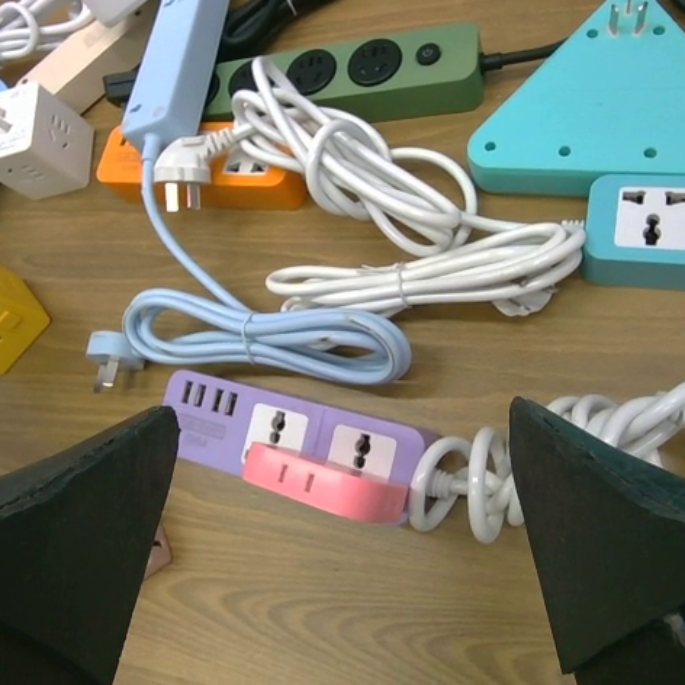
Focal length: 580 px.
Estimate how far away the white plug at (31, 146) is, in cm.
44.7
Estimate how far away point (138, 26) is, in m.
0.46
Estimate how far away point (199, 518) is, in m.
0.34
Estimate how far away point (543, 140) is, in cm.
31.0
